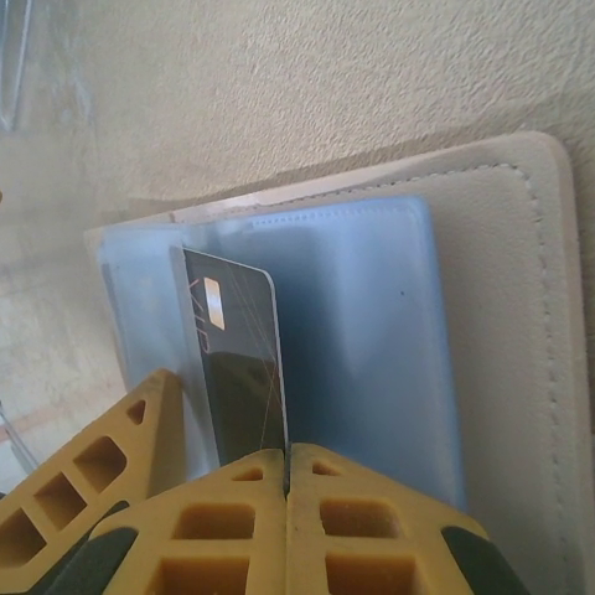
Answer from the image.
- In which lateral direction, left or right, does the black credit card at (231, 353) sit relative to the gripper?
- Left
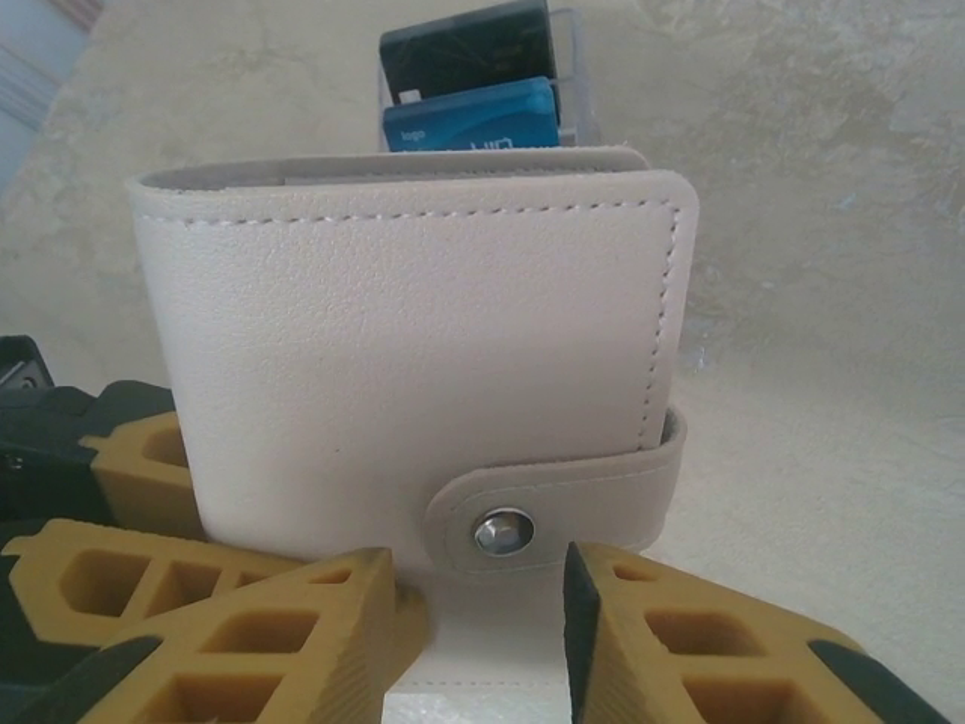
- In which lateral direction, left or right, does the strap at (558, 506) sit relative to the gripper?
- Right
